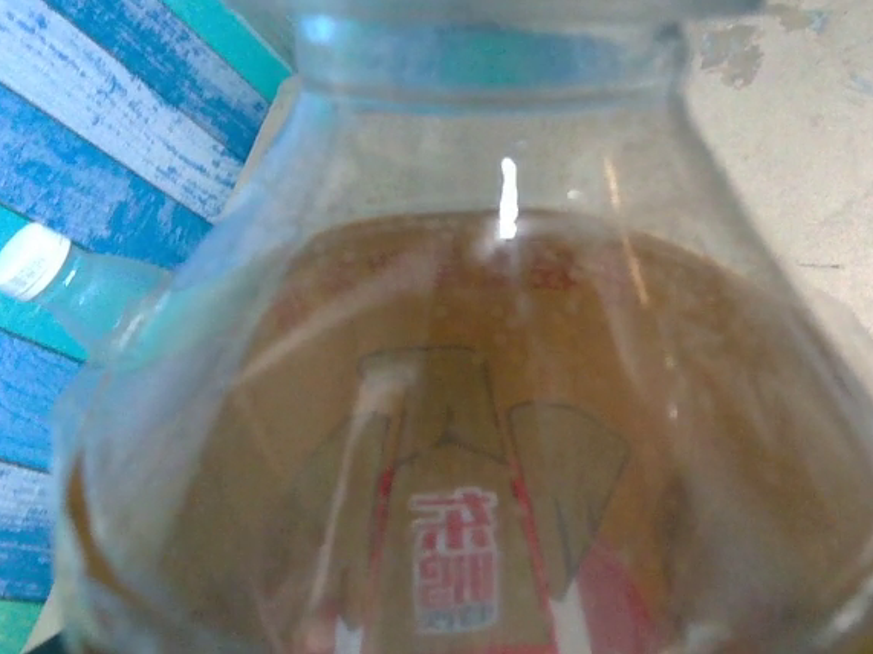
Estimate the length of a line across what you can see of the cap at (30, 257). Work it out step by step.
True span ≈ 3.8 cm
Edge pixels: (11, 295), (45, 228)
Span in pixels = √((45 − 11)² + (295 − 228)²) = 75 px
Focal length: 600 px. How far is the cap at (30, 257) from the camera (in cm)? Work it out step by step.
Distance from the camera = focal length × true span ÷ span in pixels = 600 × 3.8 ÷ 75 = 30.4 cm
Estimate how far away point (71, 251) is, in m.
0.317
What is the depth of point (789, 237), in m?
0.315
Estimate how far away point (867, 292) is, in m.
0.282
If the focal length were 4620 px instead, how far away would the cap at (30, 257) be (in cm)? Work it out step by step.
Distance from the camera = focal length × true span ÷ span in pixels = 4620 × 3.8 ÷ 75 = 234.1 cm
